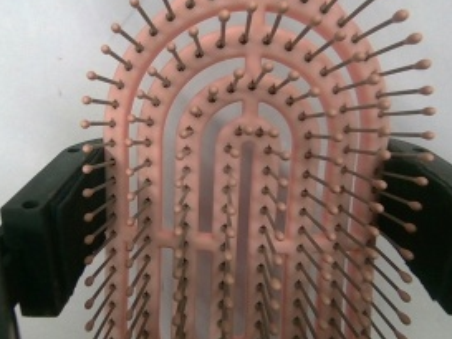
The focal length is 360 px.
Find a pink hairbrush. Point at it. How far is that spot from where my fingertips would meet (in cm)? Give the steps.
Where the fingertips would meet: pixel (239, 171), depth ≈ 11.2 cm
Pink hairbrush: pixel (262, 252), depth ≈ 8.5 cm
Ahead = object depth - fingertip depth = 8.5 - 11.2 = -2.7 cm
Right of the fingertips ≈ 0.3 cm
Down from the fingertips ≈ 1.8 cm
Total distance = sqrt(ahead^2 + right^2 + down^2) = sqrt((-2.7)^2 + 0.3^2 + 1.8^2) = 3.3 cm
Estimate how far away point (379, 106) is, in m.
0.078
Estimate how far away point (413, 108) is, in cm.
13.5
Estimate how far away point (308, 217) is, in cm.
8.4
